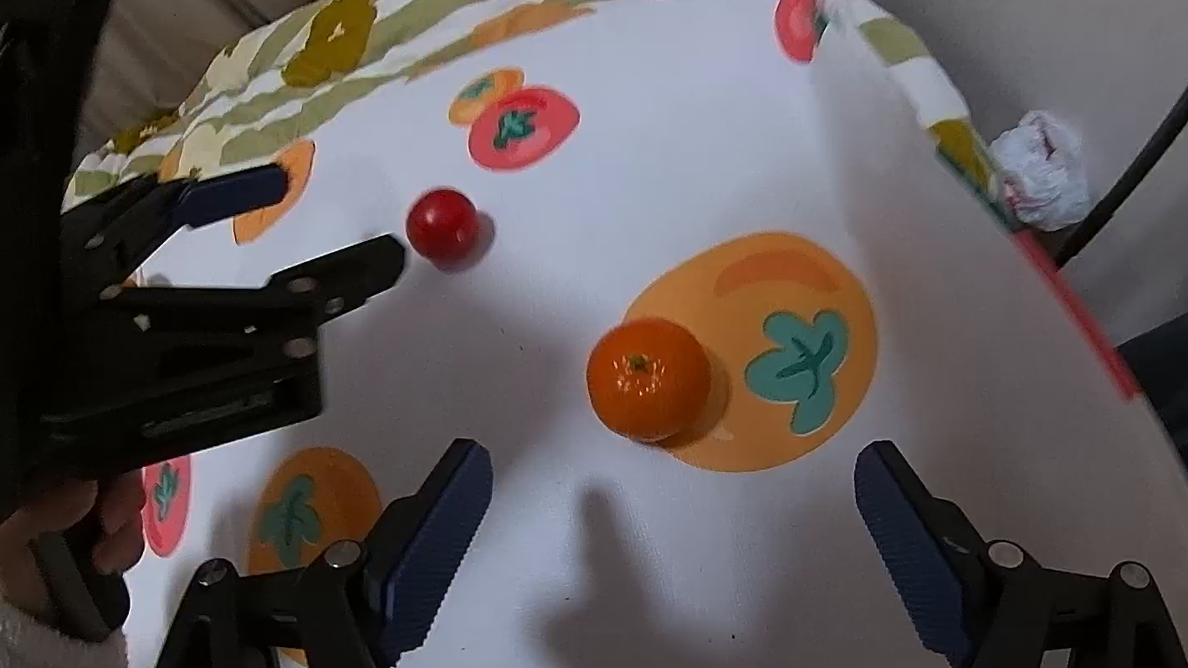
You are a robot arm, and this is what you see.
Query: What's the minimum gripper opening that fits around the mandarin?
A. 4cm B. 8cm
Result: A
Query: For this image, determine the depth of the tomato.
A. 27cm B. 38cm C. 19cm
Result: C
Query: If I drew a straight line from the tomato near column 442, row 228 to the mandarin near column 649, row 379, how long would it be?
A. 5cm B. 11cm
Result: B
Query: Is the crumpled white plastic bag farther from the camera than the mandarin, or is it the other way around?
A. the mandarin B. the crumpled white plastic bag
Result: B
